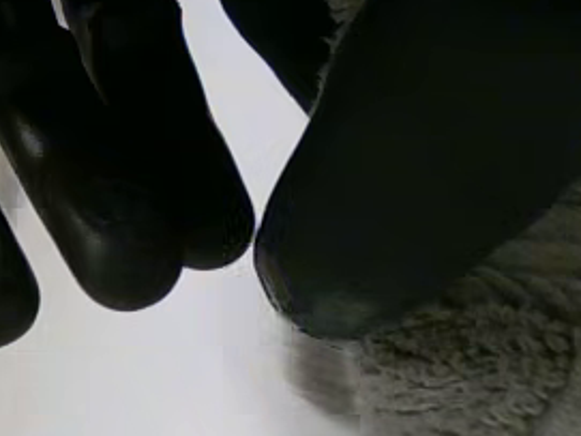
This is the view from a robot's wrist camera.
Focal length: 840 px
larger camera distance the point at (65, 351) or the point at (161, 381)	The point at (65, 351).
distance from camera to the point at (118, 391)	16.0in.
camera depth of the point at (286, 419)	11.8in.
the point at (211, 355) vs the point at (69, 314) farther	The point at (69, 314).
camera depth of the point at (76, 394)	17.4in.
distance the point at (161, 381) to the point at (65, 351)	4.5in.
true distance the point at (69, 314) to the point at (211, 355)	6.1in.
